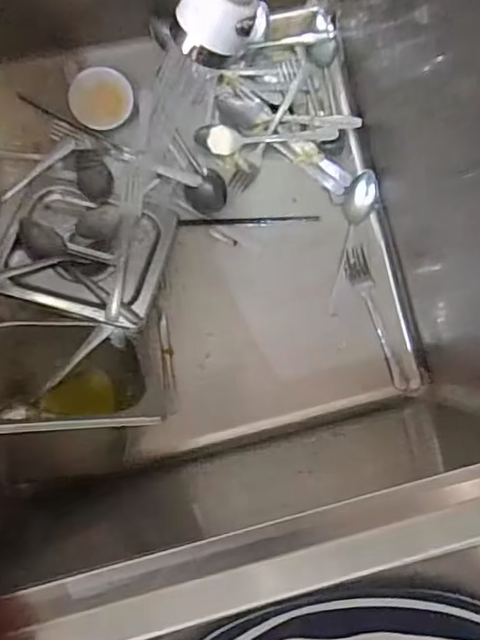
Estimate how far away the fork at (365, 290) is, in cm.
67.2
